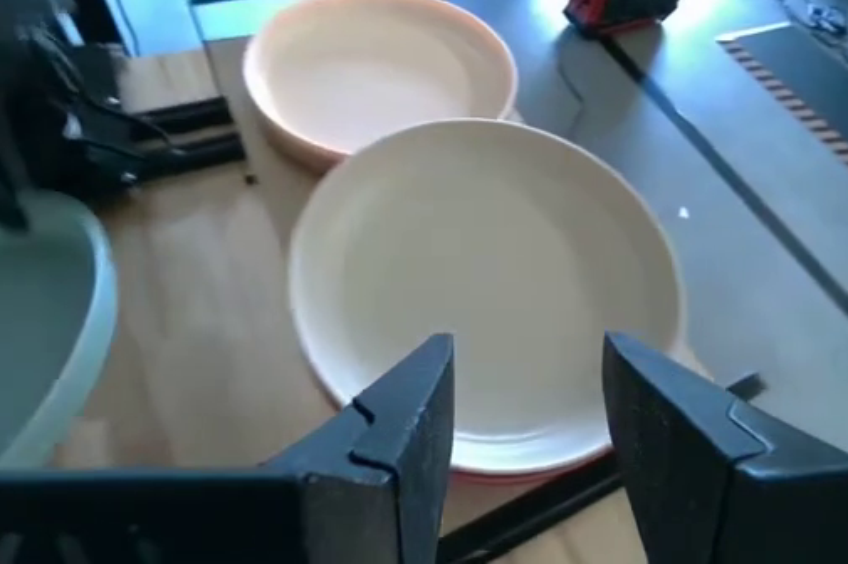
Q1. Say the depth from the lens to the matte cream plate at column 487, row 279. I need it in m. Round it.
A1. 0.30 m

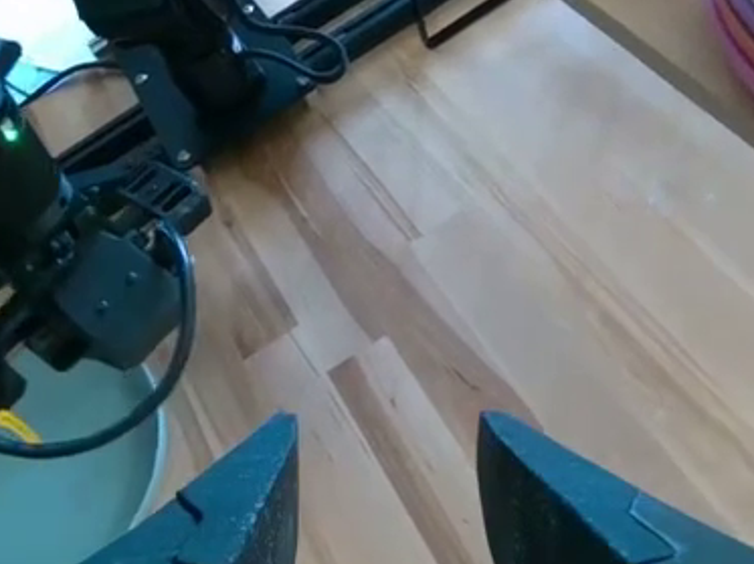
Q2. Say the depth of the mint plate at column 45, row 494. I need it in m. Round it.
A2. 0.44 m

